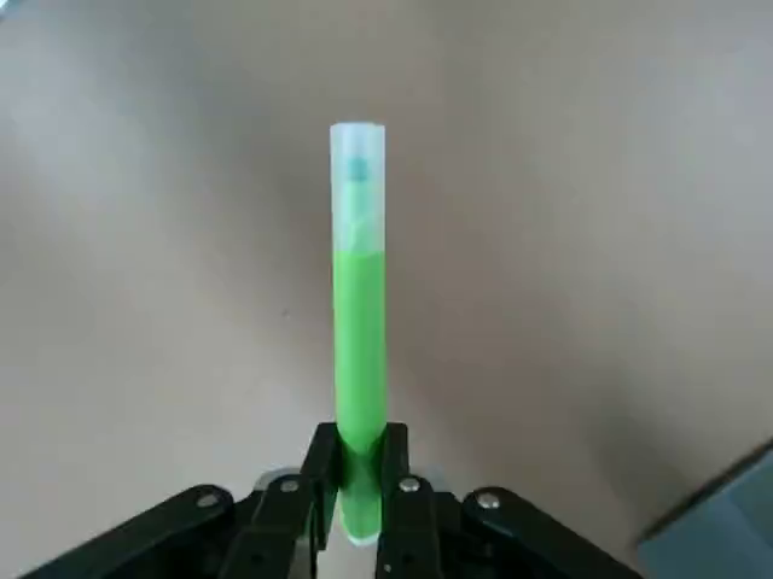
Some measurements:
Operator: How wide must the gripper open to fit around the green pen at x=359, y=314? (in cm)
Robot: 1.5 cm
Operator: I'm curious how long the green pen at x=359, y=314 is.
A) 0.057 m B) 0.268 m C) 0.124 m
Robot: C
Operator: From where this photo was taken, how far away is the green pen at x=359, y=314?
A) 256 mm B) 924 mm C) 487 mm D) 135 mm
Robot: D
